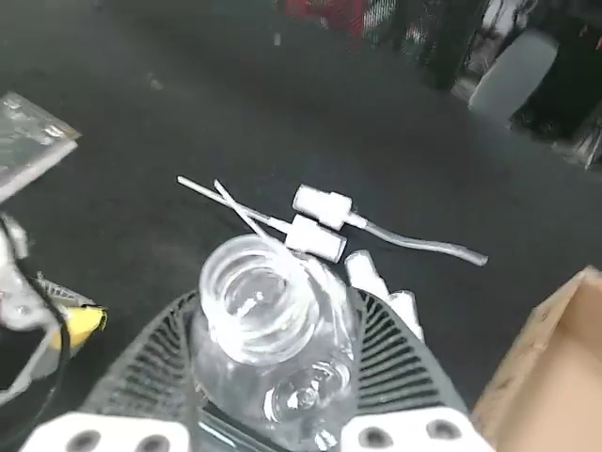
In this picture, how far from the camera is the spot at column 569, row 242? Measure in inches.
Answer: Looks like 13 in.
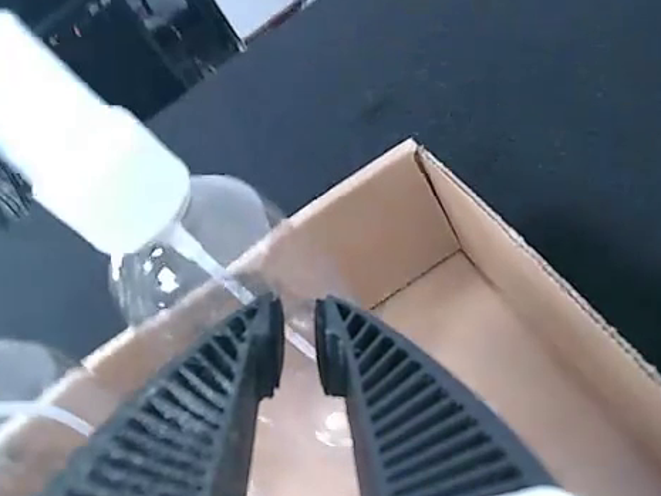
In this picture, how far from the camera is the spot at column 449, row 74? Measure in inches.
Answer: Looks like 10 in.
